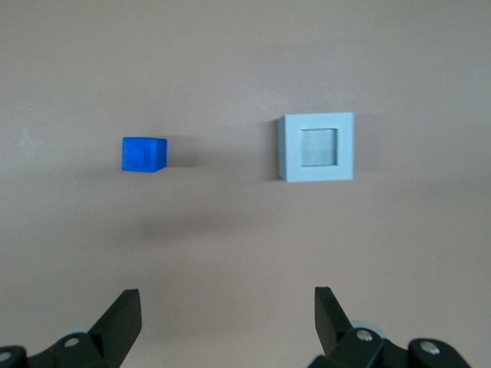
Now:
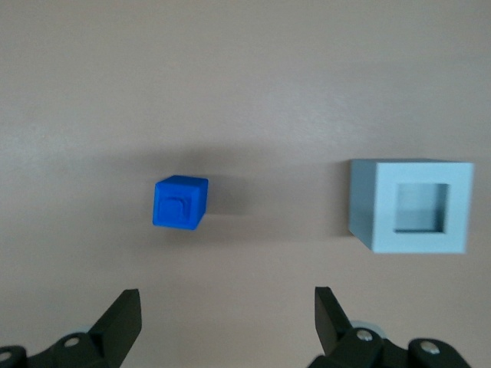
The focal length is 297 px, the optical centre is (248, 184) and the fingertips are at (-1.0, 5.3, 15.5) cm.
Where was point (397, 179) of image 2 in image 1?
[300, 126]
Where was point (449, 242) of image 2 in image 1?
[341, 172]
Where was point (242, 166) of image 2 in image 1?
[193, 128]
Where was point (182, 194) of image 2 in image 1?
[143, 145]
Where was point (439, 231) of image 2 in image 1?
[334, 164]
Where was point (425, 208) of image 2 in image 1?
[324, 148]
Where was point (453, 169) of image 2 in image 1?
[340, 117]
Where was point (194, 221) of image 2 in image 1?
[154, 165]
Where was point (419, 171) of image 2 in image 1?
[315, 120]
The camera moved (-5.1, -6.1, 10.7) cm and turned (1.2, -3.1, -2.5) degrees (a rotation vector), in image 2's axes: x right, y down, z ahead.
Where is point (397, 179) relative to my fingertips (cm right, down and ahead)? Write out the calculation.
In image 1: (300, 126)
Lens distortion: small
Without the rotation = (300, 126) rotated by (-1.2, 3.1, 2.5) degrees = (319, 135)
Shift in x = 319 - 397 = -78 px
Pixels from centre = 319 - 248 = 71 px
Depth = (focal length · move right - pixels from centre · move ahead) / shift = (297 · (-5.1) - 71 · 10.7) / (-78) = (-1514.7 - 759.7) / (-78) = -2274.4 / (-78) = 29.2 cm
Right of the camera = (x - centre x) · depth / focal length = (397 - 248) · 29.2 / 297 = 14.6 cm
Down from the camera = (y - centre y) · depth / focal length = (179 - 184) · 29.2 / 297 = -0.5 cm
From the fingertips = (right, down, depth) - fingertips = (14.6, -0.5, 29.2) - (-1.0, 5.3, 15.5) = (15.6, -5.8, 13.7) cm
Would the fingertips close on that exact spot? no
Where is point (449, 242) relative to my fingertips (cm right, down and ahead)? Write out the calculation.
In image 1: (341, 172)
Lens distortion: small
Without the rotation = (341, 172) rotated by (-1.2, 3.1, 2.5) degrees = (359, 183)
Shift in x = 359 - 449 = -90 px
Pixels from centre = 359 - 248 = 111 px
Depth = (focal length · move right - pixels from centre · move ahead) / shift = (297 · (-5.1) - 111 · 10.7) / (-90) = (-1514.7 - 1187.7) / (-90) = -2702.4 / (-90) = 30.0 cm
Right of the camera ≈ 20.6 cm
Down from the camera ≈ 6.0 cm
From the fingertips = (right, down, depth) - fingertips = (20.6, 6.0, 30.0) - (-1.0, 5.3, 15.5) = (21.6, 0.7, 14.5) cm
Would the fingertips close on that exact spot? no
